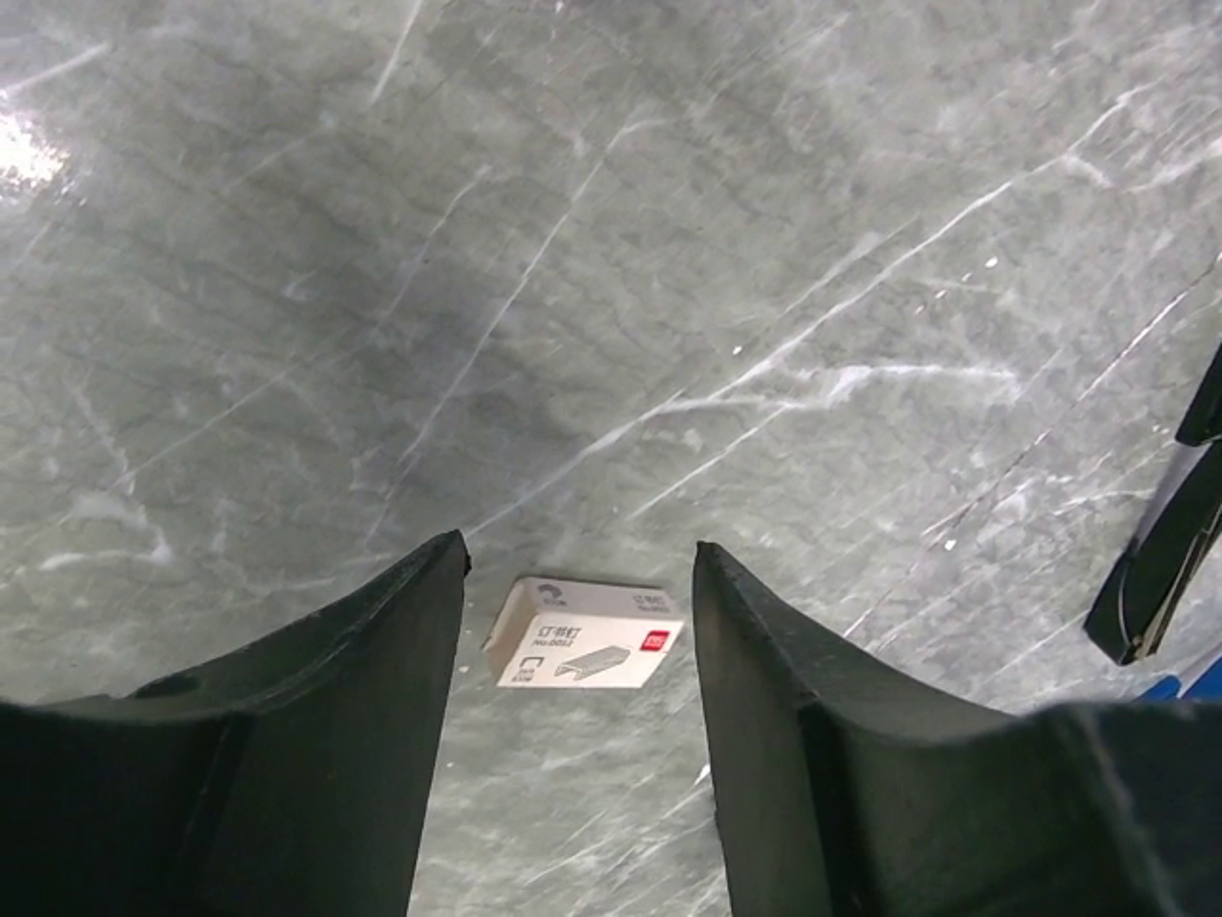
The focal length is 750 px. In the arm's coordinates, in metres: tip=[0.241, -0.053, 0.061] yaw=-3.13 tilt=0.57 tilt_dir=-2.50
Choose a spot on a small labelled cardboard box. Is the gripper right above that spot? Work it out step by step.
Small labelled cardboard box: at (562, 631)
Where the gripper would land: (491, 433)
Offset right in the image ~ 0.010 m
Offset up in the image ~ -0.059 m
Image right, in the arm's axes = (cos(yaw), sin(yaw)) = (cos(-3.13), sin(-3.13)) = (-1.000, -0.012)
Image up, in the arm's axes = (-sin(yaw), cos(yaw)) = (0.012, -1.000)
Move = offset right * image right + offset up * image up = 0.010 * (-1.000, -0.012) + (-0.059) * (0.012, -1.000) = (-0.011, 0.059) m
Goal = tip + move = (0.241, -0.053) + (-0.011, 0.059) = (0.230, 0.006) m
Length of the move = sqrt((-0.011)**2 + 0.059**2) = 0.060 m
Lined up (within 0.02 m)? 0.060 >= 0.02, so no
